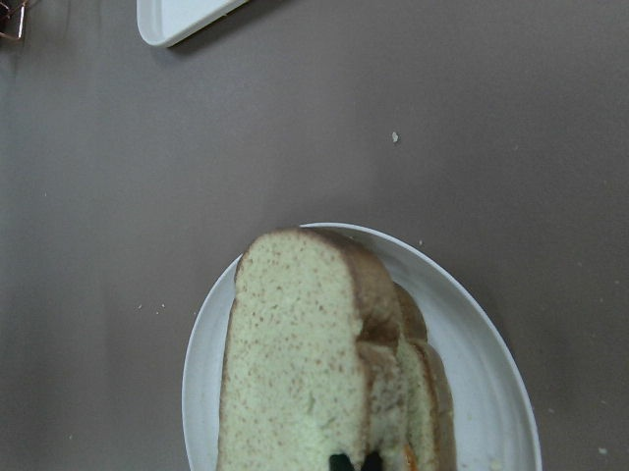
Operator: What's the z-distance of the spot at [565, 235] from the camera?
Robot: 7.6 inches.
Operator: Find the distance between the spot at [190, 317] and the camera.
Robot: I'd say 12.8 inches.
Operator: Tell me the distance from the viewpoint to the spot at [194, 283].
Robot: I'd estimate 12.8 inches.
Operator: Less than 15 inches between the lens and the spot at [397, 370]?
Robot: Yes.
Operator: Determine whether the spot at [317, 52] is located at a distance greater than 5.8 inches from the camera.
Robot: Yes.
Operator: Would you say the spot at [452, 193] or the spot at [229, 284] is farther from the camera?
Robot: The spot at [229, 284] is more distant.
